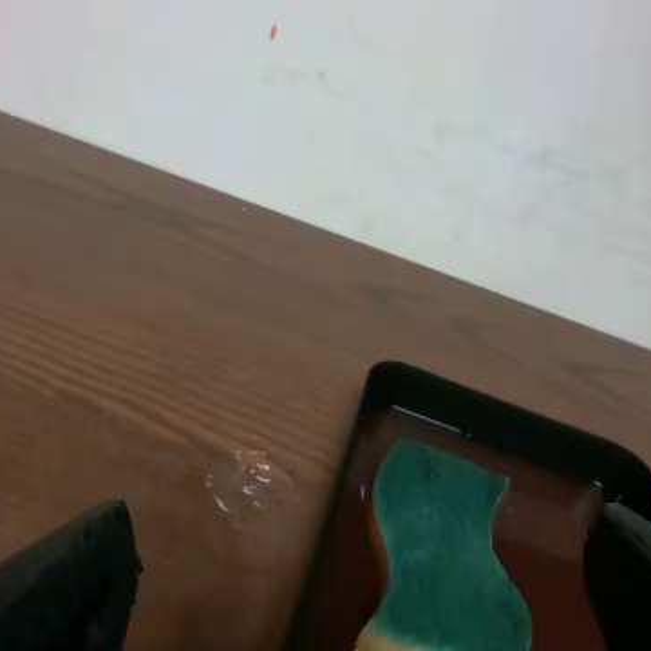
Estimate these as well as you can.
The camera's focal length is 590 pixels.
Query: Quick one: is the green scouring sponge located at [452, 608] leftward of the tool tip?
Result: no
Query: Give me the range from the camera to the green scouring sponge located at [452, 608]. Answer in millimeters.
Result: 248 millimeters
